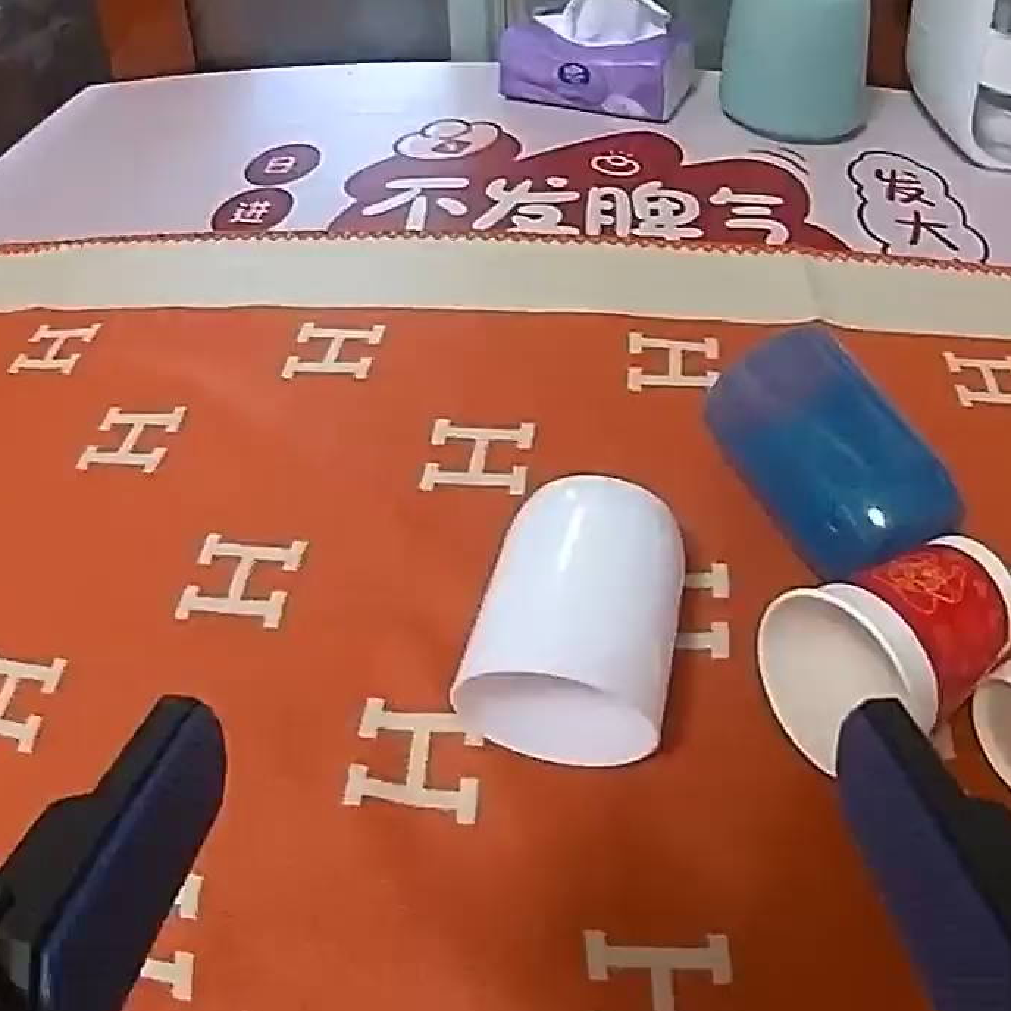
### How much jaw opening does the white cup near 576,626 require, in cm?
approximately 6.8 centimeters

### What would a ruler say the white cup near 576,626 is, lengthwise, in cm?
approximately 10.4 centimeters

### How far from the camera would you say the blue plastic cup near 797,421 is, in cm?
approximately 35.5 centimeters

